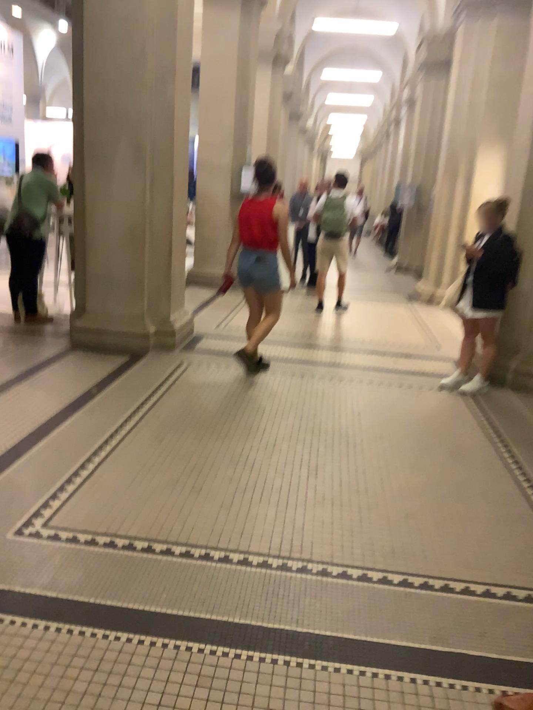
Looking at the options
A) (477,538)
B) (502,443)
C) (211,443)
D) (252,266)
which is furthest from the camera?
(252,266)

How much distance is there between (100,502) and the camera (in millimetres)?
2762

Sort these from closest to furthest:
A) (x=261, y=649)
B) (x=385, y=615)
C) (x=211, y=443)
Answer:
(x=261, y=649)
(x=385, y=615)
(x=211, y=443)

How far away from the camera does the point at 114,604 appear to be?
83.0 inches

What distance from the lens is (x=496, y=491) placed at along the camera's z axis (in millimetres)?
3160

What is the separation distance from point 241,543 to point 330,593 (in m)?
0.45

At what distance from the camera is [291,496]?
296cm

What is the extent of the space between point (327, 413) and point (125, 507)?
1.81 m

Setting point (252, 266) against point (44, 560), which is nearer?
point (44, 560)

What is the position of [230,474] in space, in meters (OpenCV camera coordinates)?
(-0.19, 0.68, 3.15)

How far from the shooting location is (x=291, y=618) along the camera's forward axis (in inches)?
84.1

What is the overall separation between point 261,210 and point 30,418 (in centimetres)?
222

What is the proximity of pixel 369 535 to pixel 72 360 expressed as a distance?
305 cm

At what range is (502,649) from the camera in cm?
205

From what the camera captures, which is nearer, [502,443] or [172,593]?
[172,593]

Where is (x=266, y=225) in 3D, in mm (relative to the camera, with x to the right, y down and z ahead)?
(8, -936, 4531)

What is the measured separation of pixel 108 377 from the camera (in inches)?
177

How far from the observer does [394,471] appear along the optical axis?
10.8 ft

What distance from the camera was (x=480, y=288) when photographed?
4.58 meters

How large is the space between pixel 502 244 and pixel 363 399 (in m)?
1.55

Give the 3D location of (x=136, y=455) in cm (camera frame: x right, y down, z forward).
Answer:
(-72, 60, 329)

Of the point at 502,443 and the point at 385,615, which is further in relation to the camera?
the point at 502,443

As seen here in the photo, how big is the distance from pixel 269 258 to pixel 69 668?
3.32 meters
